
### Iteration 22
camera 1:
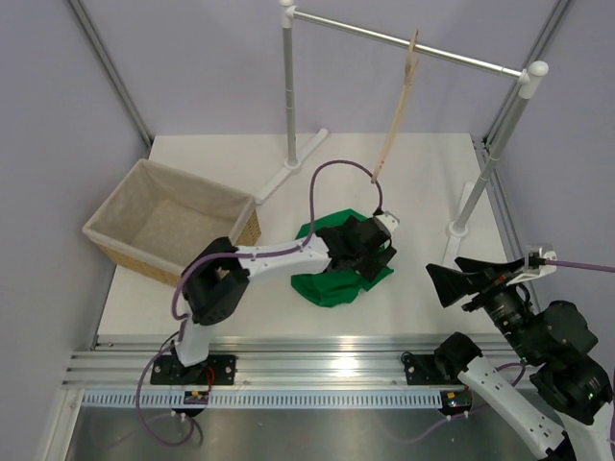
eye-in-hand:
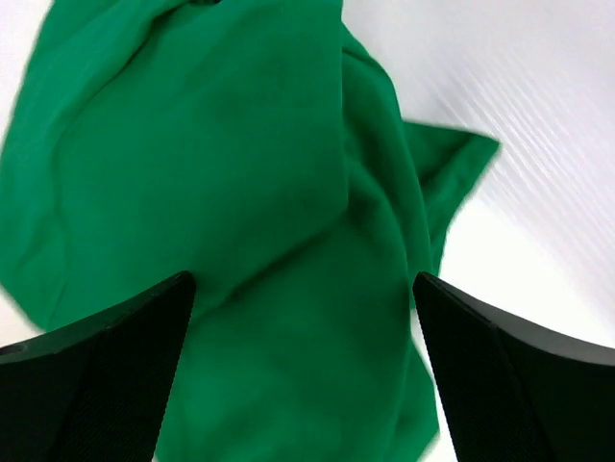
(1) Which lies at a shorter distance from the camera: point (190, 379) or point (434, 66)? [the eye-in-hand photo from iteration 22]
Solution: point (190, 379)

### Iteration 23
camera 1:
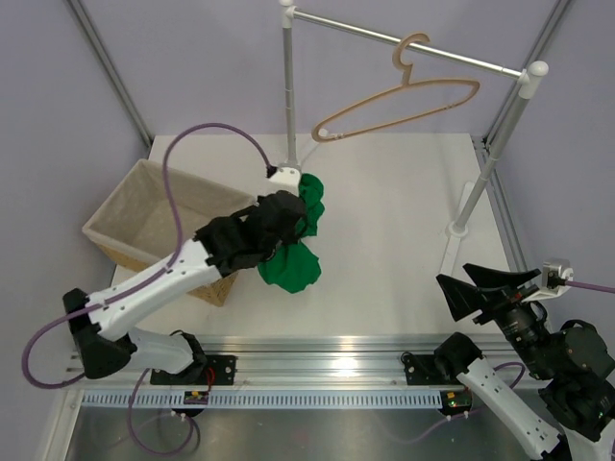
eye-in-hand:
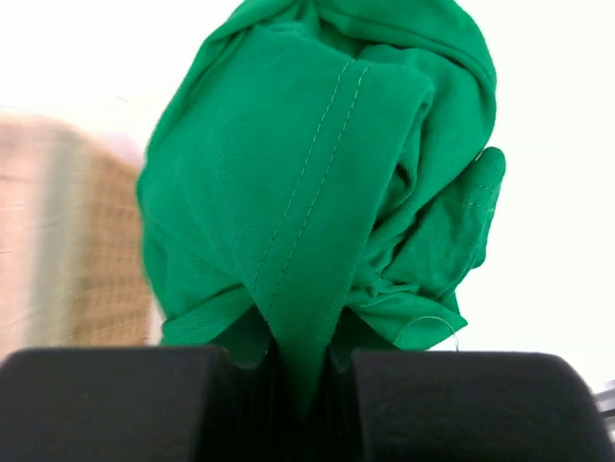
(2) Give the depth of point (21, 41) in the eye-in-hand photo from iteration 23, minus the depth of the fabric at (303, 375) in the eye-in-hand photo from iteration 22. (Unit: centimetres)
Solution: 26.9 cm
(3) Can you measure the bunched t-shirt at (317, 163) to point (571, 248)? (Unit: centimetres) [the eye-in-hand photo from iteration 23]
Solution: 39.7 cm
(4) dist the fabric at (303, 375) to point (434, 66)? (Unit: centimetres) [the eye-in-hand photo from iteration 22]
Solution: 16.1 cm
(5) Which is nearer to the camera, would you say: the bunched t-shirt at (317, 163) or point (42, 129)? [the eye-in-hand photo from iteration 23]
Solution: the bunched t-shirt at (317, 163)
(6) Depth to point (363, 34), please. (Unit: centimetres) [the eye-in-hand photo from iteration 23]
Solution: 13.0 cm
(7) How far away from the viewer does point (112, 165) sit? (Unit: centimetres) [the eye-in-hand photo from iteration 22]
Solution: 15.1 cm
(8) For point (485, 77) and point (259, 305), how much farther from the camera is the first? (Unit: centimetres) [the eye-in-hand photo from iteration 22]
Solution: 4.3 cm
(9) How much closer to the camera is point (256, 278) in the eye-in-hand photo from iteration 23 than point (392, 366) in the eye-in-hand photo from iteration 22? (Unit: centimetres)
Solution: 5.5 cm
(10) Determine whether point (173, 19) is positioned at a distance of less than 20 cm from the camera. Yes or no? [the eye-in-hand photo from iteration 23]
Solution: no
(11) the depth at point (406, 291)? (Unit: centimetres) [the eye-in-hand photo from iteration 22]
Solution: 14.0 cm
